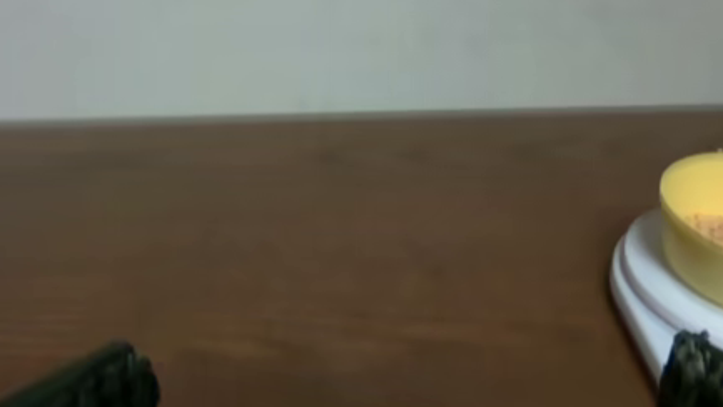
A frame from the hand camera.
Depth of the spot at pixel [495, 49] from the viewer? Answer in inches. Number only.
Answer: 22.8
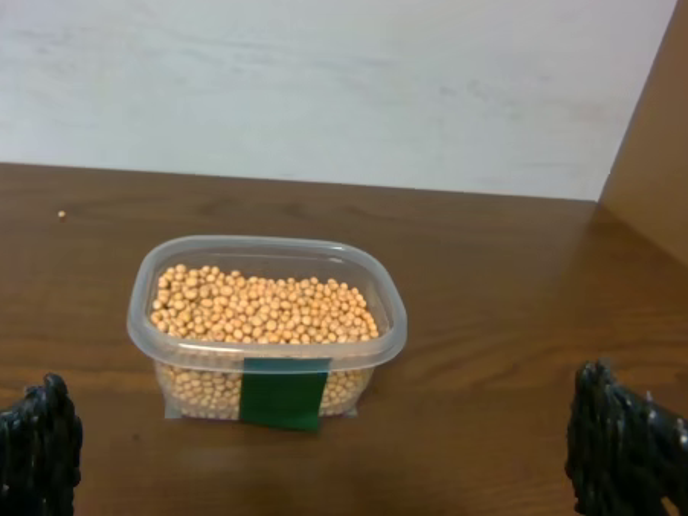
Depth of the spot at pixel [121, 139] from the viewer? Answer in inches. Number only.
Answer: 21.8
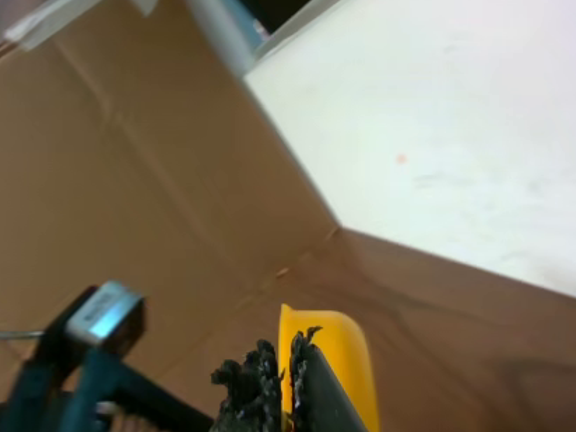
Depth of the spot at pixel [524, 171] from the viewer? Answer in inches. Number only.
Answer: 15.4
